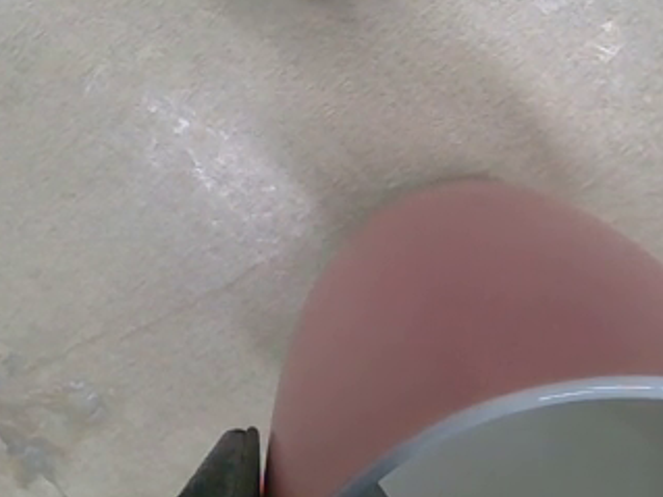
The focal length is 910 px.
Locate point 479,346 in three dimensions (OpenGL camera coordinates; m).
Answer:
(0.017, -0.011, -0.107)

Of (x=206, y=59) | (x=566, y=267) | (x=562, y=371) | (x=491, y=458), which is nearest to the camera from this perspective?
(x=562, y=371)

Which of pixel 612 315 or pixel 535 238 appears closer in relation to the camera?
pixel 612 315

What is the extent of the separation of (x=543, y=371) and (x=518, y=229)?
0.056 metres

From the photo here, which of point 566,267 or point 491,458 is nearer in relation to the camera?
point 566,267

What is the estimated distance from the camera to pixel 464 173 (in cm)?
19.9

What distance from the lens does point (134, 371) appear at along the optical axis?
22.4 cm

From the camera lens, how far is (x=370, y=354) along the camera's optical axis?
0.120 m

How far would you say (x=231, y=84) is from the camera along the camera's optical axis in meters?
0.193

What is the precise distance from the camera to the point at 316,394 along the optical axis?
0.398 feet

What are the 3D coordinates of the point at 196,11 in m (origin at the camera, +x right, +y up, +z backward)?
(-0.028, 0.050, -0.186)

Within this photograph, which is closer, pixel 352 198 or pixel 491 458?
pixel 491 458

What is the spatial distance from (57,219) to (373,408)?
125 mm

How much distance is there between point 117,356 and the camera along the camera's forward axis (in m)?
0.222

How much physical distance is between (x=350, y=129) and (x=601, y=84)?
0.054 metres

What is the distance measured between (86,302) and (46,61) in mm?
59

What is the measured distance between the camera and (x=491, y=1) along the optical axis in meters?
0.184

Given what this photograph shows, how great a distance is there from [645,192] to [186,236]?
103 mm

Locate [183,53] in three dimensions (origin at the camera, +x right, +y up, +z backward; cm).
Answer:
(-3.2, 4.2, -19.0)

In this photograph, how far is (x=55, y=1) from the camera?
18.6cm

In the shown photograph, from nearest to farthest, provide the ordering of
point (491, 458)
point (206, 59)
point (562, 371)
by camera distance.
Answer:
point (562, 371), point (491, 458), point (206, 59)

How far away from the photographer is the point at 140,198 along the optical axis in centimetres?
20.4

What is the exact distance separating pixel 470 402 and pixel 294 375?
48mm
